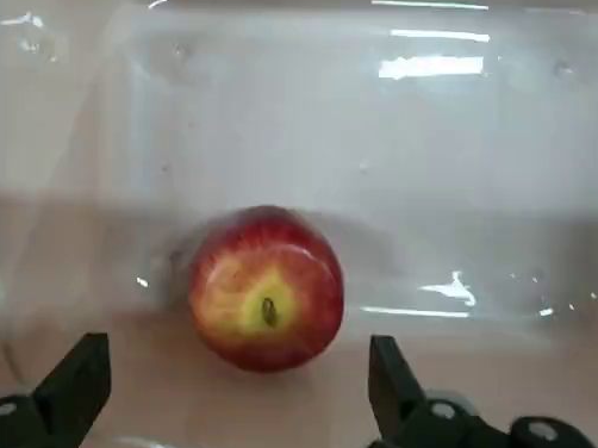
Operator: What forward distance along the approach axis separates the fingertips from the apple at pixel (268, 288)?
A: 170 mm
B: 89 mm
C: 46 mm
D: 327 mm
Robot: C: 46 mm
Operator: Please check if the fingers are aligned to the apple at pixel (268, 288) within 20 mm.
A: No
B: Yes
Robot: B: Yes
